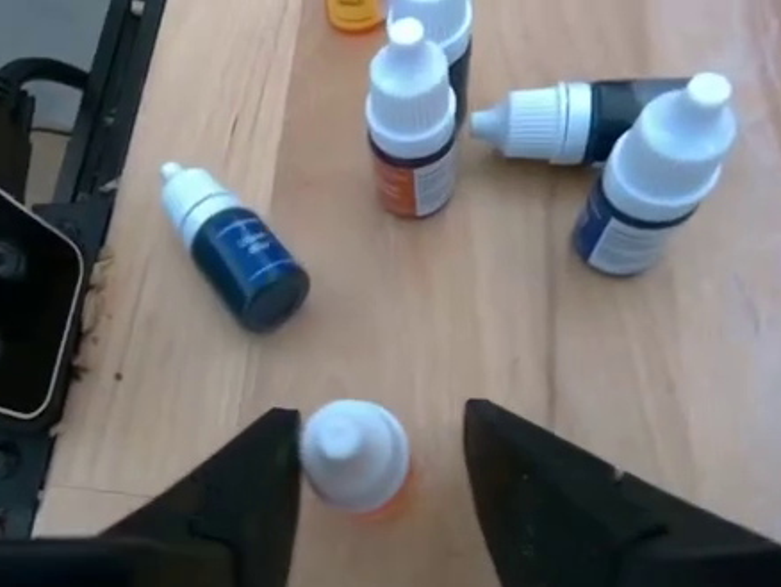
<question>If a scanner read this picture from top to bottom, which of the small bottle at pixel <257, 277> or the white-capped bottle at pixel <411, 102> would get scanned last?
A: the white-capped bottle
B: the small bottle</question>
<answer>B</answer>
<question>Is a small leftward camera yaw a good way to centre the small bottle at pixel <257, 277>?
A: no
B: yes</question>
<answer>B</answer>
